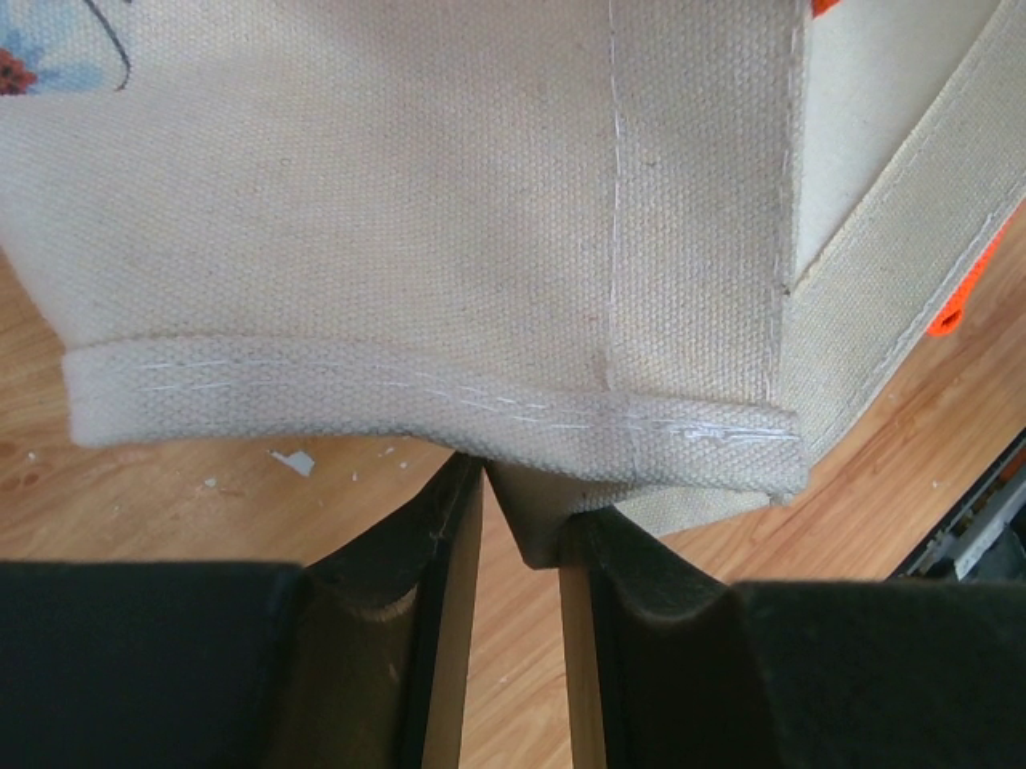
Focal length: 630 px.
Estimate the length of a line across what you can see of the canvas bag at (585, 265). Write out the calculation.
True size ≈ 18.2 cm
Endpoints: (15, 265), (969, 265)
Size in the image = 969 − 15 = 954 px
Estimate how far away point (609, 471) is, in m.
0.093
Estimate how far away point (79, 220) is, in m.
0.094
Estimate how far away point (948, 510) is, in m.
0.351
